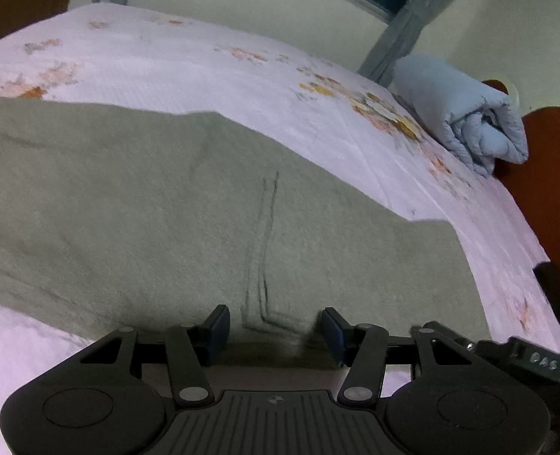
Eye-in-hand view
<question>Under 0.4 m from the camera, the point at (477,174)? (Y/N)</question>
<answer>N</answer>
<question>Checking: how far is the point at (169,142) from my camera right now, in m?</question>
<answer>0.247 m</answer>
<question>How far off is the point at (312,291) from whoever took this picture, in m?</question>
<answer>0.201 m</answer>
